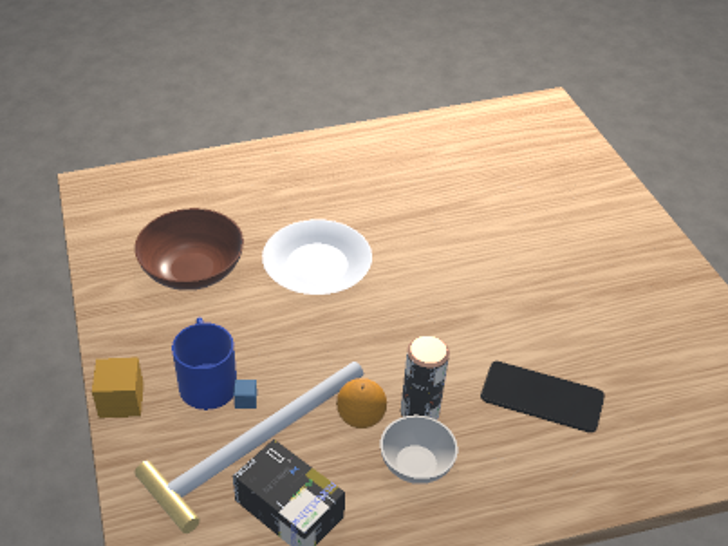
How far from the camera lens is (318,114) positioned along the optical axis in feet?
9.61

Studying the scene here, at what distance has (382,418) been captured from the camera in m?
1.23

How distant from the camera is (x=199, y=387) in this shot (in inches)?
48.12

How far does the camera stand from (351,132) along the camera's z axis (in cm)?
173.5

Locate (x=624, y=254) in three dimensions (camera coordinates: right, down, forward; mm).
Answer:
(410, -29, 1519)

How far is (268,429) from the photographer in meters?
1.21

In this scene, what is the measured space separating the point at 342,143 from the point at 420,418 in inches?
26.14

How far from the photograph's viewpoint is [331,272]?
4.786 feet

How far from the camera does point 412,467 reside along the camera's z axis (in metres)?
1.20

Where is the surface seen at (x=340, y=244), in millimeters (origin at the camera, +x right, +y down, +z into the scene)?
(-39, -45, 1500)

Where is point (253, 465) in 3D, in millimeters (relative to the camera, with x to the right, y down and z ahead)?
(-137, 239, 1125)

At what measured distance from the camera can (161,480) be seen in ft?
3.75

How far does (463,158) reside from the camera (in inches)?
66.47

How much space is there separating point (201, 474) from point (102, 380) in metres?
0.19

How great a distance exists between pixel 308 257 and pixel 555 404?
0.45 meters
